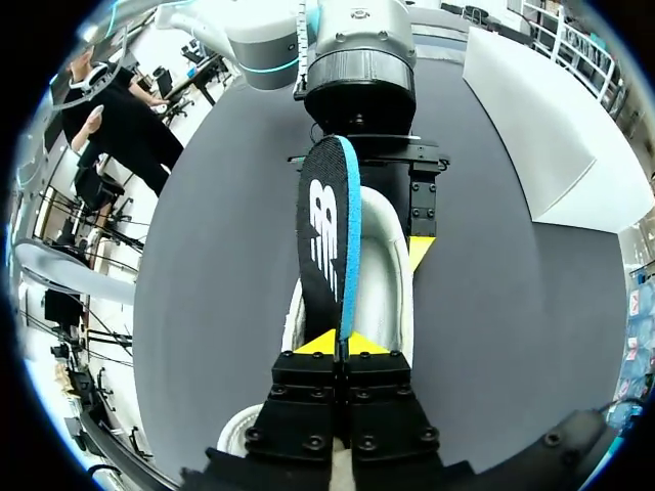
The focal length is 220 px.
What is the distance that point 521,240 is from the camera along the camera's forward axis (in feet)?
0.627

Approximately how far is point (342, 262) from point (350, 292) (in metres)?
0.014

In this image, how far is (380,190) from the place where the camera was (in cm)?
24.2

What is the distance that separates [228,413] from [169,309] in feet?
0.603

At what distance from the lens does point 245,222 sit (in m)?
0.264

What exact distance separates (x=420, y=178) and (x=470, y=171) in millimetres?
137

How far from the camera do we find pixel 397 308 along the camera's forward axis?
4.87 inches

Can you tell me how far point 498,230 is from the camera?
0.201 m

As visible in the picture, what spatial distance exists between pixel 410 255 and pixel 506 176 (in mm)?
208

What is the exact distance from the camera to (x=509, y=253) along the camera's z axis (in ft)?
0.627

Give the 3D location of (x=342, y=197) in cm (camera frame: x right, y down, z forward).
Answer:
(0.0, -2.4, 9.5)

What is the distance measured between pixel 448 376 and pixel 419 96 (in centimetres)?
42.1

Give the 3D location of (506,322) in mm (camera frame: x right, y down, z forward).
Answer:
(172, 75, 170)

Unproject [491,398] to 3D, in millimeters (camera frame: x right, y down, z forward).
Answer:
(158, 156, 146)

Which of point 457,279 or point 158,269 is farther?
point 158,269

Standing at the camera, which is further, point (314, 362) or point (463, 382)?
point (463, 382)

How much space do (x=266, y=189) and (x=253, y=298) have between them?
14.7cm

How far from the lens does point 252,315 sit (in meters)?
0.222

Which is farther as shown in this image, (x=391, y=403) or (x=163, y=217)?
(x=163, y=217)

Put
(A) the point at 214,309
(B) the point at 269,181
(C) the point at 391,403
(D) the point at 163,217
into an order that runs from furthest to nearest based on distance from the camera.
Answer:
(D) the point at 163,217 > (B) the point at 269,181 > (A) the point at 214,309 > (C) the point at 391,403

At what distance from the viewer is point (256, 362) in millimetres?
204

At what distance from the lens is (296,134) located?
0.304m

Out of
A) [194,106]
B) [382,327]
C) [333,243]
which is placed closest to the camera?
[333,243]
